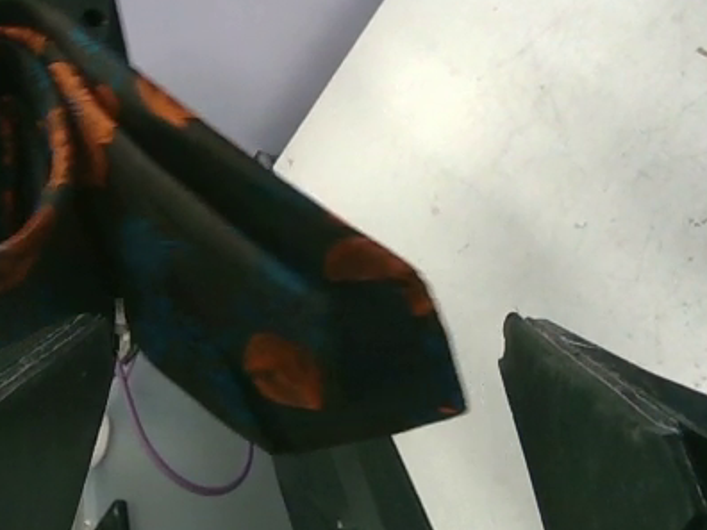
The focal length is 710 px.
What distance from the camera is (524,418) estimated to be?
0.464ft

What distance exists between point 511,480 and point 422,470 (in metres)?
0.081

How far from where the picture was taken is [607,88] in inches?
19.37

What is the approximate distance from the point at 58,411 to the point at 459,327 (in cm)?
44.0

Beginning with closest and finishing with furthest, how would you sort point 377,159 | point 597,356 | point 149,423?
point 597,356, point 377,159, point 149,423

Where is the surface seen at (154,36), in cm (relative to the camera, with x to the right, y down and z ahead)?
(-22.2, -25.4, 75.4)

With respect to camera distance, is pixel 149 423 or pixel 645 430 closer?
pixel 645 430

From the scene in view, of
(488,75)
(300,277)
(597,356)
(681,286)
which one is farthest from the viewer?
(488,75)

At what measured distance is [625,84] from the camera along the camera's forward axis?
481mm

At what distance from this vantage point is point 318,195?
2.466 ft

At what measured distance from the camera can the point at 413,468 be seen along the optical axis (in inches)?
20.88

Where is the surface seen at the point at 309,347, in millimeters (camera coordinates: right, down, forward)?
(-10, 18, 159)

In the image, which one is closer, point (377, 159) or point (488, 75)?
point (488, 75)

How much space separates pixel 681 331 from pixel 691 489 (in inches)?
13.97

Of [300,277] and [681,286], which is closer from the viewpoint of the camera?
[300,277]

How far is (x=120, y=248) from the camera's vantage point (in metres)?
0.174

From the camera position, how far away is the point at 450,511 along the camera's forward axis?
0.493 metres

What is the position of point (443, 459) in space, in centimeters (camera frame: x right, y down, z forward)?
(6.3, 13.6, 51.0)

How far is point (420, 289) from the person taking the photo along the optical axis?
0.180 metres

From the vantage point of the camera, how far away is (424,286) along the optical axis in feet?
0.593

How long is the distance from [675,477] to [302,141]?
2.483ft

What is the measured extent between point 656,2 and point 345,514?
443 millimetres

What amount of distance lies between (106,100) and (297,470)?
518 millimetres
